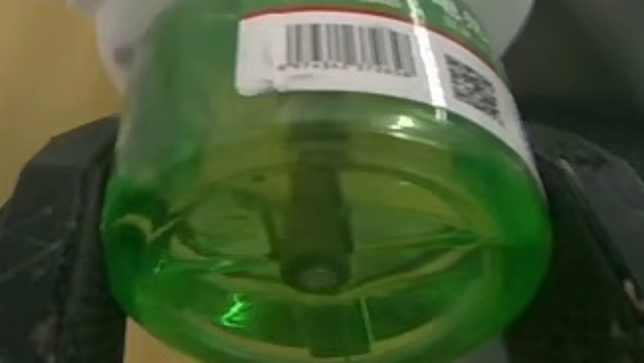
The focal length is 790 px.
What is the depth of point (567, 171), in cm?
7.6
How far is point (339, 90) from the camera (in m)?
0.066
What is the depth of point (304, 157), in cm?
6.6
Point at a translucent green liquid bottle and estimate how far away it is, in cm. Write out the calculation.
Position in the image: (327, 205)
Endpoints: (115, 164), (532, 164)
Apparent size = 532 - 115 = 417 px
Physical size: about 3.8 cm
Distance = focal length * physical size / apparent size = 790 * 3.8 / 417 = 7.2 cm
